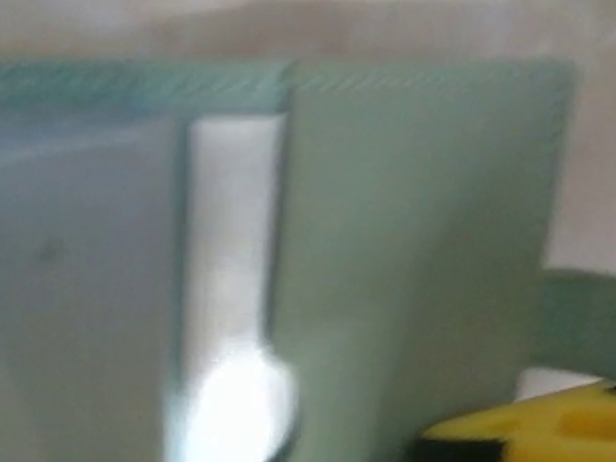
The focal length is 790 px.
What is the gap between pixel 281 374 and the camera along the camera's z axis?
0.120 metres

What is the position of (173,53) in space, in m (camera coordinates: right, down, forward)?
(-0.017, -0.022, 0.098)

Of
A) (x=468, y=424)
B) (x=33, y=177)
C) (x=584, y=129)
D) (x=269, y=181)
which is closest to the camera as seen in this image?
(x=33, y=177)

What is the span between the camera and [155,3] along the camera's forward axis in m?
0.095

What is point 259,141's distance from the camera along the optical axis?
109 millimetres

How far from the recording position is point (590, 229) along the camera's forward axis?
0.566 ft

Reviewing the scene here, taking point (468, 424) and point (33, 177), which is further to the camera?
point (468, 424)

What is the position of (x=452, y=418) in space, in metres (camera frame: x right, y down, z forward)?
(0.025, 0.033, 0.141)

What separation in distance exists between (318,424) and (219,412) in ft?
0.057

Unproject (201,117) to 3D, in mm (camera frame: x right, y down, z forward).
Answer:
(-14, -15, 102)

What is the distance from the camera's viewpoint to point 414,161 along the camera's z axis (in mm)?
122

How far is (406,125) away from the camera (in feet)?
0.392

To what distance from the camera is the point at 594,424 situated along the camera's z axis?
0.441 ft

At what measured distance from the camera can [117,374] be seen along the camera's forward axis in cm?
10.4

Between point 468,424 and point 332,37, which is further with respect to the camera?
point 468,424

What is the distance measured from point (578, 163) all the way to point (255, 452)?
3.47 inches

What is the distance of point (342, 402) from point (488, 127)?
50 millimetres

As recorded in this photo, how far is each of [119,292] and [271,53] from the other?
0.126ft

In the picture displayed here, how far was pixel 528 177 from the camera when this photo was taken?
0.140 metres

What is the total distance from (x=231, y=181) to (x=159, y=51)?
0.021m

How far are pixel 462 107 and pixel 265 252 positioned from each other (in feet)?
0.129

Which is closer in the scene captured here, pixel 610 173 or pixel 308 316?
pixel 308 316

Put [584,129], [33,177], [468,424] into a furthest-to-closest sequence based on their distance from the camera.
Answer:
[584,129], [468,424], [33,177]
